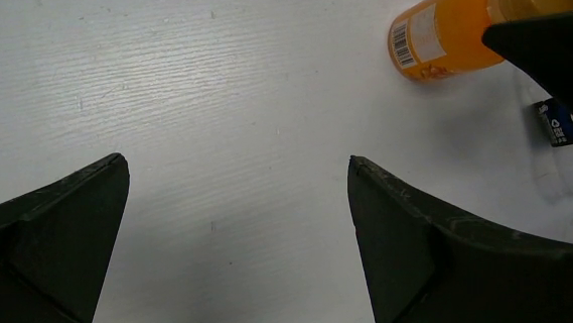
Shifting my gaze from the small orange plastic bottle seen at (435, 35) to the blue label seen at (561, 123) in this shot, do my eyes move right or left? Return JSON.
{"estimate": "right"}

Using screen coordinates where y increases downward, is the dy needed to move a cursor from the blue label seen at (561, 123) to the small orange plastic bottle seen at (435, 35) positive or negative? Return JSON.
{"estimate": "negative"}

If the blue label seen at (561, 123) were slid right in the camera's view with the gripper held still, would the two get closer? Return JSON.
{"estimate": "no"}

